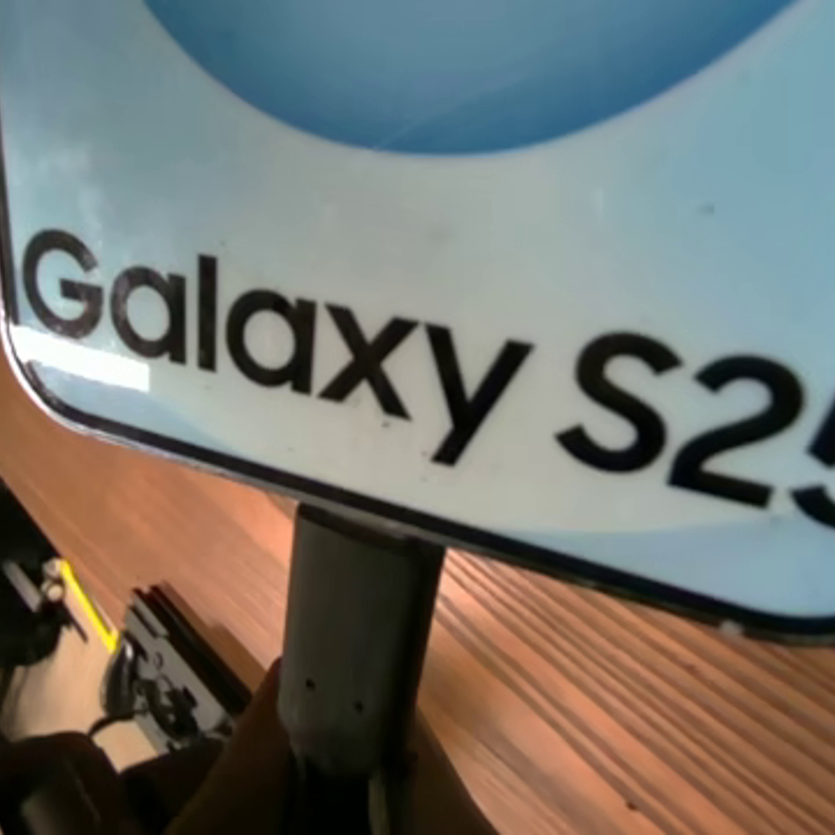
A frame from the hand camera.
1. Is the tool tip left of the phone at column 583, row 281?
Yes.
